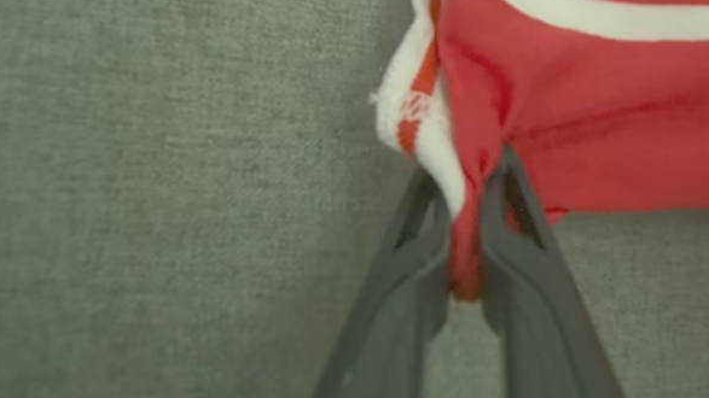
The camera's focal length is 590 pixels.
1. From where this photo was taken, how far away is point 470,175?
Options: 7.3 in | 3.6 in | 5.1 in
3.6 in
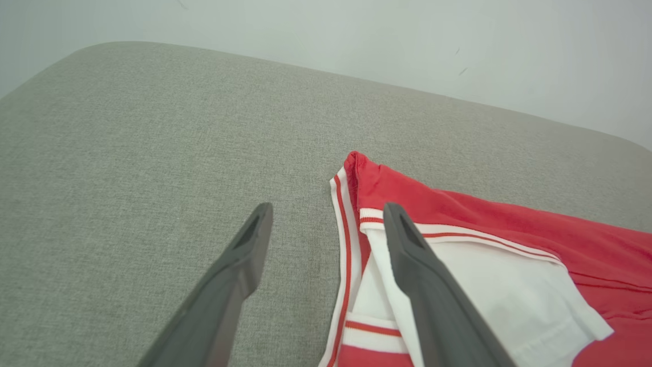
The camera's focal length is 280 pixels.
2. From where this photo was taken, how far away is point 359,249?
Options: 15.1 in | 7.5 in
7.5 in
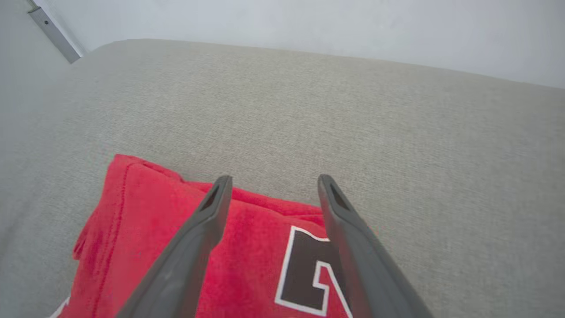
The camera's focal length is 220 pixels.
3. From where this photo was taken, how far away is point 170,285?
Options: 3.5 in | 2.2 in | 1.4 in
2.2 in
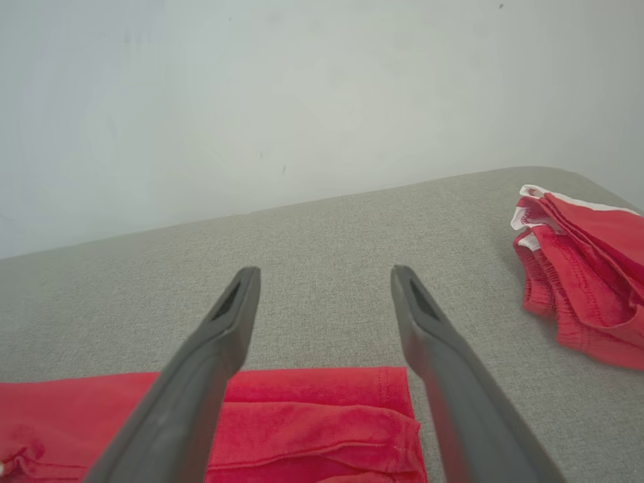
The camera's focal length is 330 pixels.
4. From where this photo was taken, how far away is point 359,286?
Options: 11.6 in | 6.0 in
11.6 in
